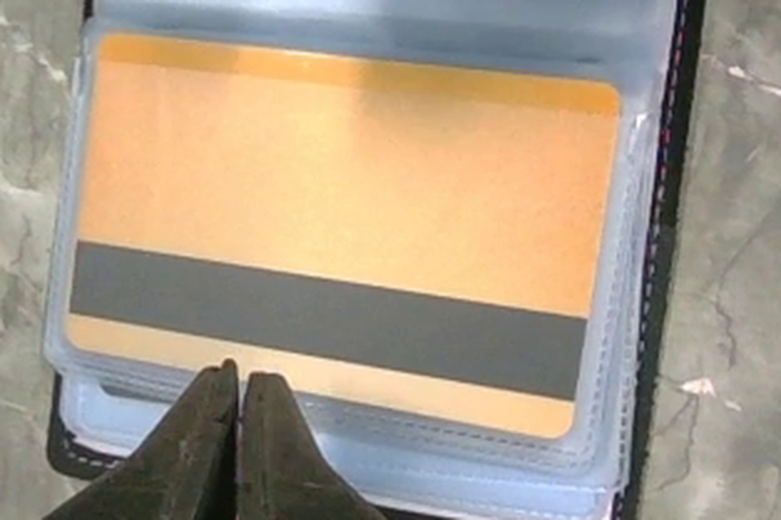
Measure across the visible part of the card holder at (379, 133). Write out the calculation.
True size ≈ 9.7 cm
Edges: (86, 49), (683, 124)
Size in the image = √((683 − 86)² + (124 − 49)²) = 602 px
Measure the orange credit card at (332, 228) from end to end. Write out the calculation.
True size ≈ 8.6 cm
Edges: (79, 195), (594, 263)
Size in the image = √((594 − 79)² + (263 − 195)²) = 519 px
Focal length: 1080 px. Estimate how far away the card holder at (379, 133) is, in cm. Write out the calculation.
Depth = focal length × true size ÷ size in the image = 1080 × 9.7 ÷ 602 = 17.4 cm
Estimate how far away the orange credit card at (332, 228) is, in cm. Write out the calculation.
Depth = focal length × true size ÷ size in the image = 1080 × 8.6 ÷ 519 = 17.9 cm
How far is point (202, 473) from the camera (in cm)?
10.3
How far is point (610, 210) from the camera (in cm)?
16.0
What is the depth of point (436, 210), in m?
0.167
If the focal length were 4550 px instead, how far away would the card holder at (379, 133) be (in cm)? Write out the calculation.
Depth = focal length × true size ÷ size in the image = 4550 × 9.7 ÷ 602 = 73.3 cm
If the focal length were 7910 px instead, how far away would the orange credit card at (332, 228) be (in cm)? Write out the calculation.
Depth = focal length × true size ÷ size in the image = 7910 × 8.6 ÷ 519 = 131.1 cm
